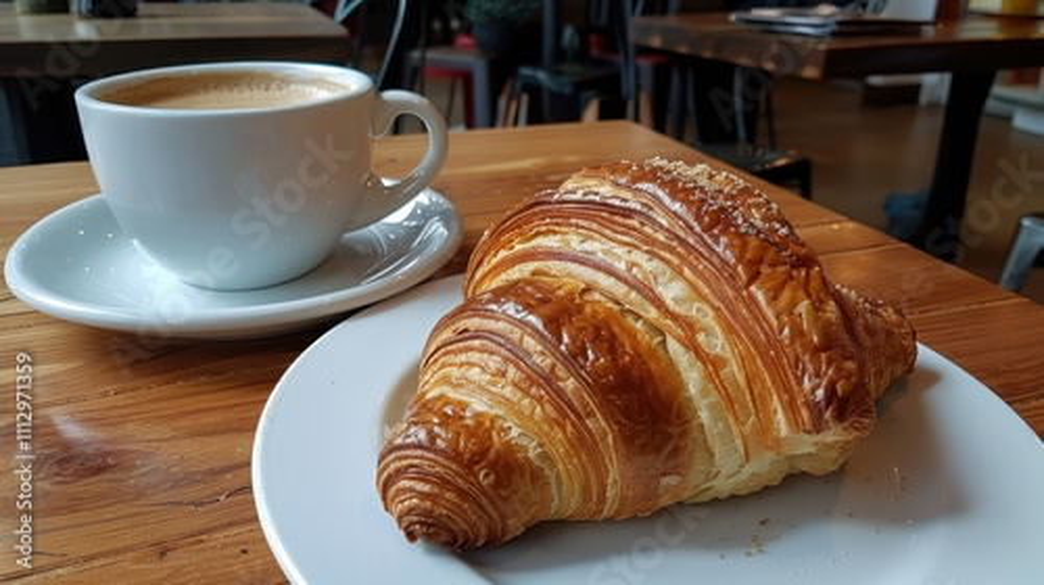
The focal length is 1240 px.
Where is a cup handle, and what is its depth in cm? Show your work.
Location: (424, 168)
Opposite edges: (378, 220), (422, 97)
Size in pixels = √((422 - 378)² + (220 - 97)²) = 131 px
Actual size ≈ 4.8 cm
Distance from the camera = focal length · actual size / size in pixels = 1240 · 4.8 / 131 = 45.4 cm
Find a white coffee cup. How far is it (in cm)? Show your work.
Location: (247, 164)
Opposite edges: (92, 164), (443, 159)
Size in pixels = √((443 - 92)² + (164 - 159)²) = 351 px
Actual size ≈ 11.6 cm
Distance from the camera = focal length · actual size / size in pixels = 1240 · 11.6 / 351 = 41.0 cm
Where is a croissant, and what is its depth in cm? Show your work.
Location: (635, 360)
Opposite edges: (385, 443), (894, 310)
Size in pixels = √((894 - 385)² + (443 - 310)²) = 526 px
Actual size ≈ 13.9 cm
Distance from the camera = focal length · actual size / size in pixels = 1240 · 13.9 / 526 = 32.8 cm
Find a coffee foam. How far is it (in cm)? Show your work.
Location: (224, 90)
Opposite edges: (99, 97), (347, 88)
Size in pixels = √((347 - 99)² + (97 - 88)²) = 248 px
Actual size ≈ 9.1 cm
Distance from the camera = focal length · actual size / size in pixels = 1240 · 9.1 / 248 = 45.5 cm
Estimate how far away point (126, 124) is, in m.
0.39
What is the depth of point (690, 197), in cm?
34.4
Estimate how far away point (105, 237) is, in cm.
46.2
